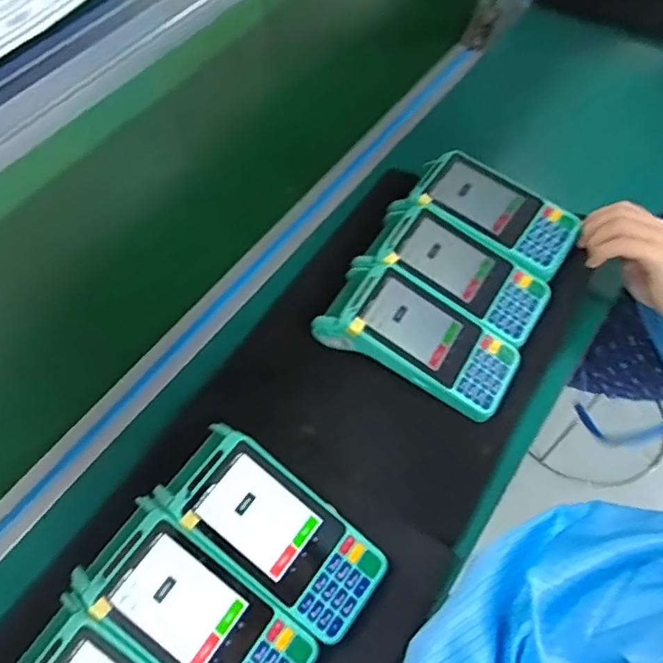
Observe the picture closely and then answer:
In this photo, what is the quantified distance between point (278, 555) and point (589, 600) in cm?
19.6

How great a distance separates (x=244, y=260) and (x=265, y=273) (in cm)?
3.8

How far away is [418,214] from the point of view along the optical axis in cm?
51.8

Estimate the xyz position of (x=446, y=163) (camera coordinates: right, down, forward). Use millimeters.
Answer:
(109, -161, 543)

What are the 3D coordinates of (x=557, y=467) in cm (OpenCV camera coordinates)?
(47.1, 28.7, 118.3)

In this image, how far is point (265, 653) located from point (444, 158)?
0.461 meters

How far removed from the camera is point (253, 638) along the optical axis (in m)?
0.361

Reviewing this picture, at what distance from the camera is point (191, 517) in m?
0.376

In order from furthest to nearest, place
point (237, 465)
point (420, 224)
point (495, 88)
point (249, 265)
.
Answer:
point (495, 88) → point (249, 265) → point (420, 224) → point (237, 465)

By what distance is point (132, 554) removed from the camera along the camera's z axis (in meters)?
0.364

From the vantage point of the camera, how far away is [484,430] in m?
0.467

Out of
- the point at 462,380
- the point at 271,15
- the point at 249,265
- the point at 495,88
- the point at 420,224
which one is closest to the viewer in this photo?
the point at 462,380

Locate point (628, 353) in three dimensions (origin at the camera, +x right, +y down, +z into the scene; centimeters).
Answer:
(41.0, 3.1, 79.2)

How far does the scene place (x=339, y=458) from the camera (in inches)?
18.06

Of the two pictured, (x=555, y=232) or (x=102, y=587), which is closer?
(x=102, y=587)

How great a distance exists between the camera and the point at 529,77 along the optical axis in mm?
800

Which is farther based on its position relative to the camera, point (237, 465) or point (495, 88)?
point (495, 88)

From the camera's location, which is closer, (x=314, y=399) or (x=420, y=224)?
(x=314, y=399)

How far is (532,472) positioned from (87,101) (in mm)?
1102

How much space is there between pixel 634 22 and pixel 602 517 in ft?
2.320

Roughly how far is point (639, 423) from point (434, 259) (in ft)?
1.763

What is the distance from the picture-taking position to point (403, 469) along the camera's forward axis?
45.9 centimetres

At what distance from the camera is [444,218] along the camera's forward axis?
1.724 feet
